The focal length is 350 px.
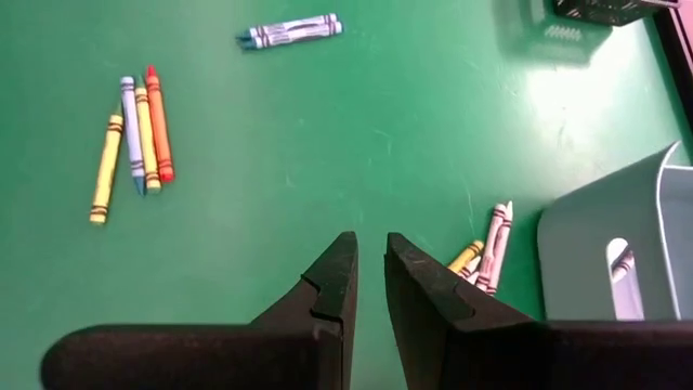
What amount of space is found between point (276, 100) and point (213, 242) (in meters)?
0.123

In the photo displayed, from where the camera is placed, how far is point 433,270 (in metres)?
0.080

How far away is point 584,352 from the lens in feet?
0.116

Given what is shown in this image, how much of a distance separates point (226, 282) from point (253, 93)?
149mm

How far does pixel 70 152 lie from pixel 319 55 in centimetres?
20.4

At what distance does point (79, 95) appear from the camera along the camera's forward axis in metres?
0.255

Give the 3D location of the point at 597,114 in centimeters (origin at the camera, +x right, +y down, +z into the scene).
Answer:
(26.7, -8.4, 36.6)

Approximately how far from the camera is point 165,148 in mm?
255

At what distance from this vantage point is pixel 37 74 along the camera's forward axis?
0.252 metres

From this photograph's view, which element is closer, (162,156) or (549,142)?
(162,156)

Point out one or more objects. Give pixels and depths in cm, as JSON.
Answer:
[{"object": "teal bin", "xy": [591, 233], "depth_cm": 24.8}]

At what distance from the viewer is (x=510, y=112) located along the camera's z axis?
0.341 m

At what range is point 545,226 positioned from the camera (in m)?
0.301

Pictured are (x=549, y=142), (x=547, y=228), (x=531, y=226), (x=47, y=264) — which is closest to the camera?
(x=47, y=264)

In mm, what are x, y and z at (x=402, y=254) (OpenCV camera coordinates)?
(15, 15, 90)

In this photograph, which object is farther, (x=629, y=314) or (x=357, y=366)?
(x=629, y=314)

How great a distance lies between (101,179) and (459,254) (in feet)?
0.910

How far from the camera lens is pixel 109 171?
24.3 cm
